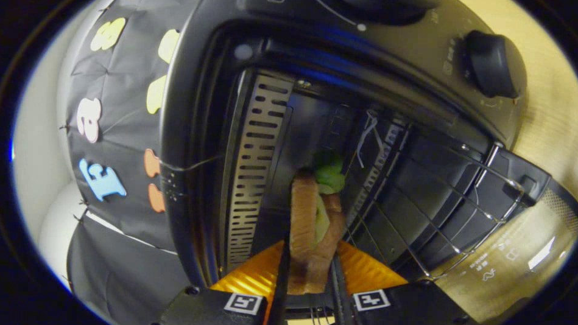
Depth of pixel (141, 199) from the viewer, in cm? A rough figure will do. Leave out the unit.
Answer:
71
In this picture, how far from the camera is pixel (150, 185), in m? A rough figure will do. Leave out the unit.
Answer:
0.68
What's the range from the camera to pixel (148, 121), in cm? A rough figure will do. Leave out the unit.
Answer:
60
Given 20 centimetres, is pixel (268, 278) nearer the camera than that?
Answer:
Yes
